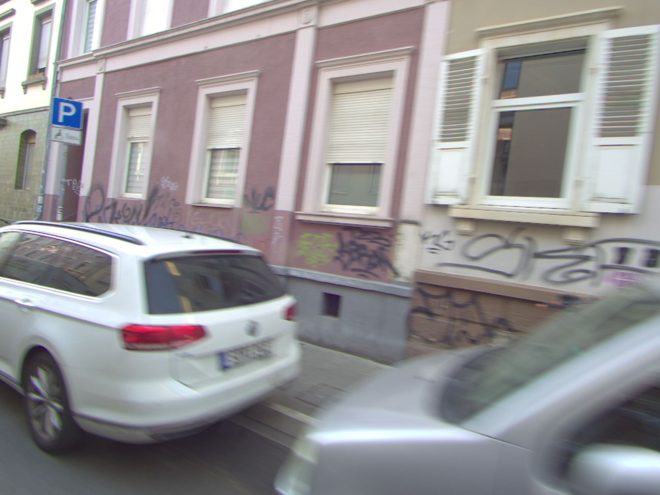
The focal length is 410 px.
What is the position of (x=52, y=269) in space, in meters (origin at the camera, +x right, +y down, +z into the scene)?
(-1.99, 0.15, 2.93)

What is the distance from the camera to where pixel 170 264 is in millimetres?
2729

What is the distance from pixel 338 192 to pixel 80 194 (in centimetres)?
707

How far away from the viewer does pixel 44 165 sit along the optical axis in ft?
35.0

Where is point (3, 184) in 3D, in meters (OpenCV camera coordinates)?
(-9.57, -1.77, 12.09)

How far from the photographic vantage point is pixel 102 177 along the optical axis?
930 cm

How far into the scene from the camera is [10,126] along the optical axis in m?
12.2

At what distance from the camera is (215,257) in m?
3.02

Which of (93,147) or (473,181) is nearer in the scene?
(473,181)

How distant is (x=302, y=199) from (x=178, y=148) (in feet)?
10.5

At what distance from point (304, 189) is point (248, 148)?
53.8 inches

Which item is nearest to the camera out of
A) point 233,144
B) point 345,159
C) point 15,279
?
point 15,279

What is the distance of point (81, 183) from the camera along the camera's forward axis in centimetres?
983

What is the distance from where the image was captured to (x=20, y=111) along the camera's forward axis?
11904mm

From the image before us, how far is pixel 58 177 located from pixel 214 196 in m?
5.75

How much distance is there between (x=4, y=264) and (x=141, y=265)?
1.51m

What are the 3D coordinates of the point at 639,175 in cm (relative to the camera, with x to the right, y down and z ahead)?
(309, -69, 406)

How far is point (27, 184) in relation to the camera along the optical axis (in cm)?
1179

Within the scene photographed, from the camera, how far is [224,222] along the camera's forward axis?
7.09 meters

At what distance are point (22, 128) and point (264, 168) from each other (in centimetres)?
945

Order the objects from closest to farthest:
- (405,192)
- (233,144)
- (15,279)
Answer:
(15,279) < (405,192) < (233,144)

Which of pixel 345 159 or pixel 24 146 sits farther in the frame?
pixel 24 146

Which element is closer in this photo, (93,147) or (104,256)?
(104,256)
